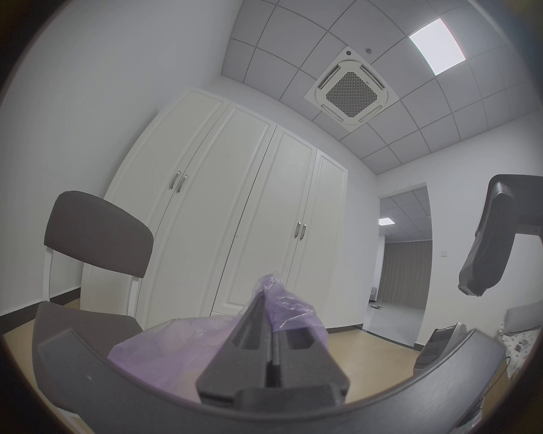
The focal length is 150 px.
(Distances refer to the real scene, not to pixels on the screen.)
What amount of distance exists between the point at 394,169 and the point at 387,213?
6.953 ft

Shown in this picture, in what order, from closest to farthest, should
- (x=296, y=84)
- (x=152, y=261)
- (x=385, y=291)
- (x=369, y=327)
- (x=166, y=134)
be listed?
1. (x=152, y=261)
2. (x=166, y=134)
3. (x=296, y=84)
4. (x=369, y=327)
5. (x=385, y=291)

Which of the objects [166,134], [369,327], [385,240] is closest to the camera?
[166,134]

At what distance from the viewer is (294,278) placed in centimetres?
90.3

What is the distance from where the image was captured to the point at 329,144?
2.109m

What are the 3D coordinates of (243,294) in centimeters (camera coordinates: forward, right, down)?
(76.4, -15.8, 43.4)

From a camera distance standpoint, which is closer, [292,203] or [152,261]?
[152,261]

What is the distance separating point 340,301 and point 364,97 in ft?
8.924

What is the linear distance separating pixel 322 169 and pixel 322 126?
147.5 centimetres

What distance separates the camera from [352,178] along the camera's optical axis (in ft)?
7.214

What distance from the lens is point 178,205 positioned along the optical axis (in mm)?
698

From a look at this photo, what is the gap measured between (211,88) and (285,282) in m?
2.336

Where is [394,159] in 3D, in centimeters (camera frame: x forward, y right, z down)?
(205.2, 223.8, -105.7)

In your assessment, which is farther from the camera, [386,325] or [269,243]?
[386,325]

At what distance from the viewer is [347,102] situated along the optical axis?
1.485 metres

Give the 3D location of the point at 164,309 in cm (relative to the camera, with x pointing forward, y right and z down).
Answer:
(58.3, -55.9, 48.1)

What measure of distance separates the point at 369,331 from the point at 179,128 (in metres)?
3.440

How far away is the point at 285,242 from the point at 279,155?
0.608 meters

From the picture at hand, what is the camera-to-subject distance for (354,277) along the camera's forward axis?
1.884 meters

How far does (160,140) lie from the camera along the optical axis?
68.7cm

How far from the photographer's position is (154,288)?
0.583 m

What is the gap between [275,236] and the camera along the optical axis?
2.933 ft

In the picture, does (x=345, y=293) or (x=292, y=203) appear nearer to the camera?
(x=292, y=203)
